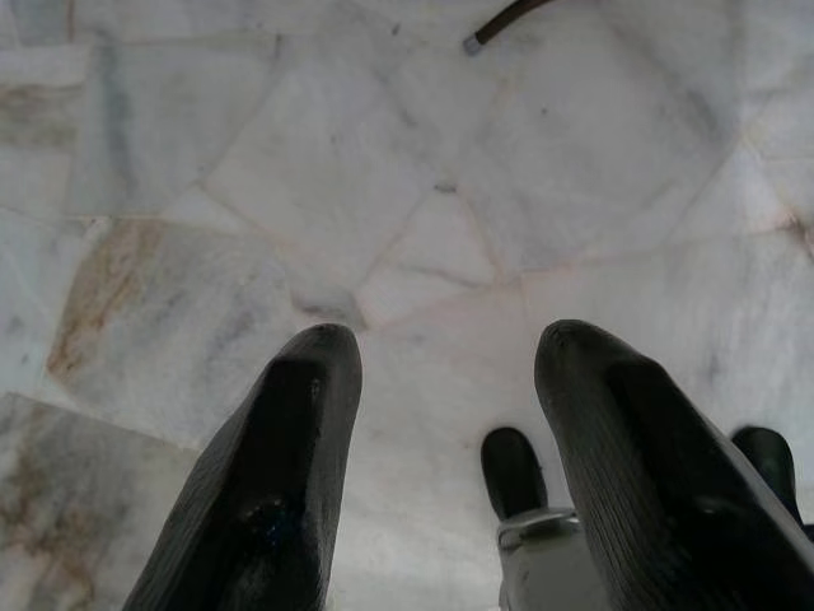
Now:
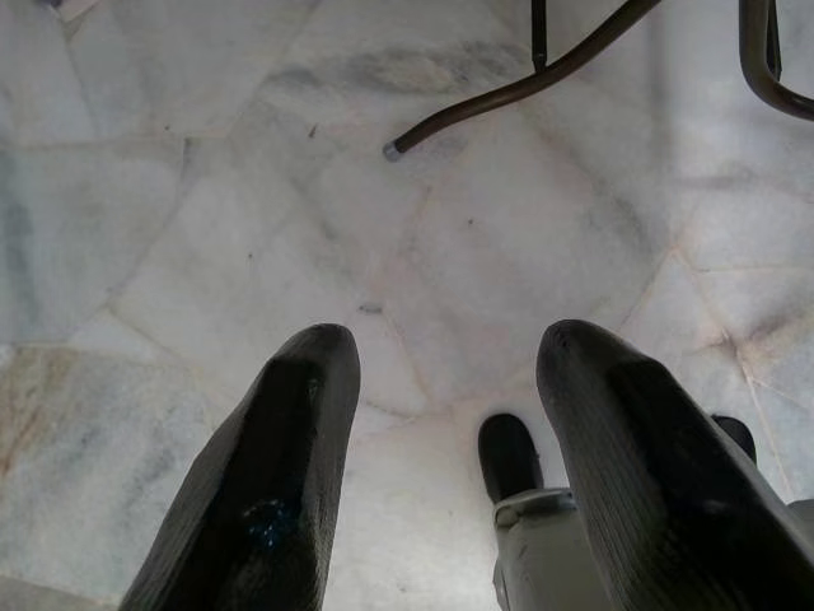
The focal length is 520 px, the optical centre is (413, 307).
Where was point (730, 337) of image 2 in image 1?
[798, 221]
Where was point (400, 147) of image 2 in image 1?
[479, 38]
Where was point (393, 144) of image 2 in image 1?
[473, 36]
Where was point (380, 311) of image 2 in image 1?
[455, 190]
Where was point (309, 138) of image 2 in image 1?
[392, 34]
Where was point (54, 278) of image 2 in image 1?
[149, 158]
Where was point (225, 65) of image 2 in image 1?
out of view
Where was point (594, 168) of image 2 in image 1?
[667, 63]
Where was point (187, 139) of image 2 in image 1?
[278, 35]
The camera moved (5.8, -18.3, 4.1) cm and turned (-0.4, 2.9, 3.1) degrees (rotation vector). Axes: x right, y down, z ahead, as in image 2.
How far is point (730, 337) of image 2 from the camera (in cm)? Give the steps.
Match in image 1: (798, 221)
Lens distortion: small
With the camera's turn undone = (798, 221) rotated by (0.4, -2.9, -3.1) degrees = (754, 201)
Shift in y = 201 - 337 = -136 px
Pixels from centre = 201 - 307 = -106 px
Depth = (focal length * move down - pixels from centre * move ahead) / shift = (520 * (-18.3) - (-106) * 4.1) / (-136) = (-9516 - (-434.6)) / (-136) = -9081.4 / (-136) = 66.8 cm
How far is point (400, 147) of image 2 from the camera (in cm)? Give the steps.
Match in image 1: (479, 38)
Lens distortion: small
With the camera's turn undone = (479, 38) rotated by (0.4, -2.9, -3.1) degrees = (438, 32)
Shift in y = 32 - 147 = -115 px
Pixels from centre = 32 - 307 = -275 px
Depth = (focal length * move down - pixels from centre * move ahead) / shift = (520 * (-18.3) - (-275) * 4.1) / (-115) = (-9516 - (-1127.5)) / (-115) = -8388.5 / (-115) = 72.9 cm
